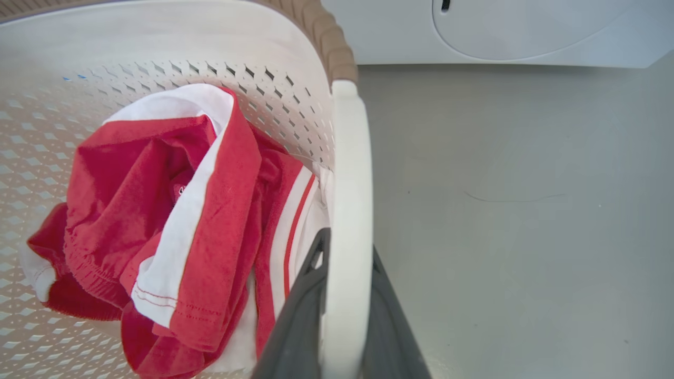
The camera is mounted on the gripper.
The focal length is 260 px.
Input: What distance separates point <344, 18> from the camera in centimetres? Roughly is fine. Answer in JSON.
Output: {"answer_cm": 20}
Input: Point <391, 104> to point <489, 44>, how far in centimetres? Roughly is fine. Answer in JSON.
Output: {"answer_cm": 10}
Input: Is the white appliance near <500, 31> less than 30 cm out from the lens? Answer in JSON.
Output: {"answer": true}
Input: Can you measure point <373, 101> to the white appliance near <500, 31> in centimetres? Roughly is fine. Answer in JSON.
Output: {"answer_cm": 12}
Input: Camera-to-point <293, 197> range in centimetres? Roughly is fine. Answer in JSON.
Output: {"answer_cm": 19}
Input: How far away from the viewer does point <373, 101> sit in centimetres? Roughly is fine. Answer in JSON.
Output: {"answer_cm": 24}
